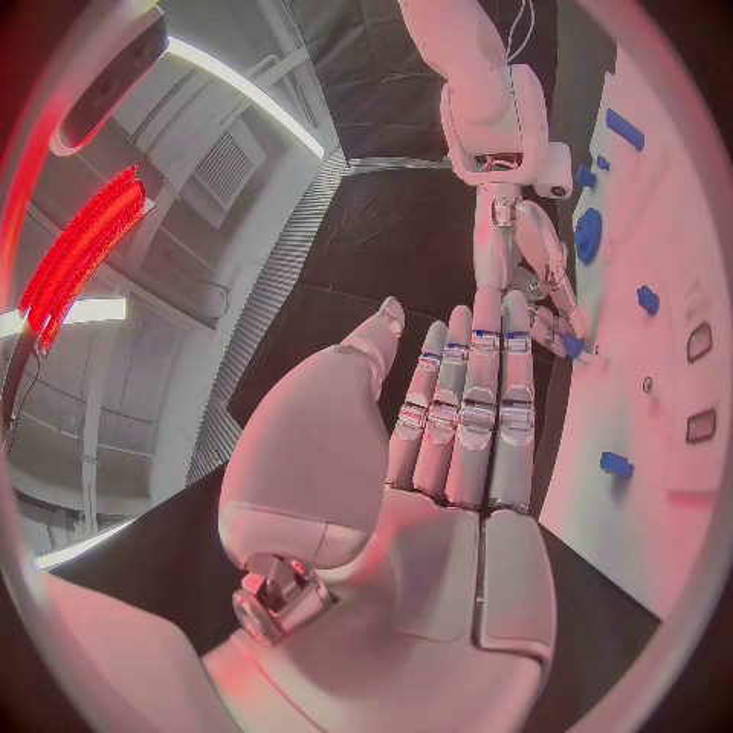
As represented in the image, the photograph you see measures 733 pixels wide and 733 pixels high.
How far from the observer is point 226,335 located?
140.0 cm

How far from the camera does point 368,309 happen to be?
2.972 feet

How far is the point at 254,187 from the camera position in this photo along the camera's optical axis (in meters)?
1.581

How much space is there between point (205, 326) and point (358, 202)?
142.9 cm

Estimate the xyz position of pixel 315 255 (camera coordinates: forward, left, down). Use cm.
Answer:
(117.7, 33.5, -55.6)

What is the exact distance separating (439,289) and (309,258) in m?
0.827

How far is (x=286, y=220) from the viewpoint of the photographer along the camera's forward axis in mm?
1562

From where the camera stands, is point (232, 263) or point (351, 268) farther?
point (232, 263)

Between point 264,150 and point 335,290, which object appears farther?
point 264,150

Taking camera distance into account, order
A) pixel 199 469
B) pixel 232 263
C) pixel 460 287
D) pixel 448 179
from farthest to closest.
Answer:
pixel 232 263 > pixel 199 469 > pixel 448 179 > pixel 460 287

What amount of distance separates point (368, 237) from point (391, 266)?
237 mm

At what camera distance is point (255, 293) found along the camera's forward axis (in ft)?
4.551

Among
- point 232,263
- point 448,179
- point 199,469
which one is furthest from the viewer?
point 232,263

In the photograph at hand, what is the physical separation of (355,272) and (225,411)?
108.4cm

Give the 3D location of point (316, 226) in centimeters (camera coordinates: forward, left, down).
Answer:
(127.0, 36.3, -77.9)

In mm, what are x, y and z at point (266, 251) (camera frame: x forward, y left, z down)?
(1522, 874, -797)

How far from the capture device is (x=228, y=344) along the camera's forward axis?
1382 mm

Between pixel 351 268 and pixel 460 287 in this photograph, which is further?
pixel 351 268

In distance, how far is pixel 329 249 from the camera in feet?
3.719

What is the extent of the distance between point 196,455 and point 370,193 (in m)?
1.935

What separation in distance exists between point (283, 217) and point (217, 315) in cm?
88.6

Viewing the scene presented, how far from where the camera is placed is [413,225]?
36.59 inches

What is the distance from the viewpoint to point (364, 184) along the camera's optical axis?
118.7cm
